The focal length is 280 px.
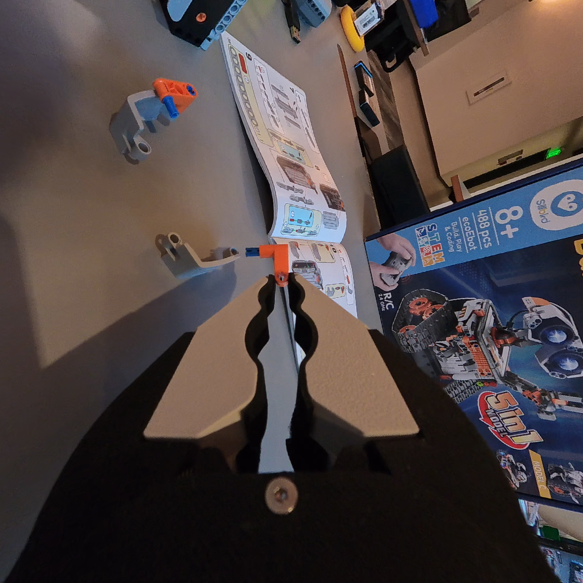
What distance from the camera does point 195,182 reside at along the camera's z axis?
0.603ft

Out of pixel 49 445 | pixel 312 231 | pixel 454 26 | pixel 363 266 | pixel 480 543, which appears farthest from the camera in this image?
pixel 454 26

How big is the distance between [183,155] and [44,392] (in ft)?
0.491

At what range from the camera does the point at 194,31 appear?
0.655ft

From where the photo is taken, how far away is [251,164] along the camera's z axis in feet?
0.766

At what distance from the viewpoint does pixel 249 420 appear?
0.070 meters

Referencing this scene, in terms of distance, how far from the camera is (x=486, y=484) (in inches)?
2.15

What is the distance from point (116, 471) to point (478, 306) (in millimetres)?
349

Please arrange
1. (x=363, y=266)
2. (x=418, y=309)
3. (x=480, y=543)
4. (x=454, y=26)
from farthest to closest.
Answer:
(x=454, y=26)
(x=363, y=266)
(x=418, y=309)
(x=480, y=543)

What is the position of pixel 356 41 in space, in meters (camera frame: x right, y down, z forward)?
(0.118, -0.453, 0.527)

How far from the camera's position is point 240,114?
0.759ft

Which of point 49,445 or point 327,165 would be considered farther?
point 327,165

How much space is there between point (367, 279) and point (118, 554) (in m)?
0.361

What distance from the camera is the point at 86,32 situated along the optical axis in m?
0.149

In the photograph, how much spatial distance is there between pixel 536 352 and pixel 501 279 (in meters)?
0.079

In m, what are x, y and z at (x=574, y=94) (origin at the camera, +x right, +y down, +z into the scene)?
(5.055, -3.508, 5.225)

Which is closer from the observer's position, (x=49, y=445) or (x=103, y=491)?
(x=103, y=491)

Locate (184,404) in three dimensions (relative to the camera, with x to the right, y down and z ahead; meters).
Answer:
(-0.027, 0.029, 0.069)

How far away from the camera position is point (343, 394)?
0.238ft

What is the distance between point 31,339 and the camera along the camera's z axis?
105 mm

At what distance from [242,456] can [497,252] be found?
310 millimetres

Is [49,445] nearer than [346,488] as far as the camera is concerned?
No

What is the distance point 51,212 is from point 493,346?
1.244 ft
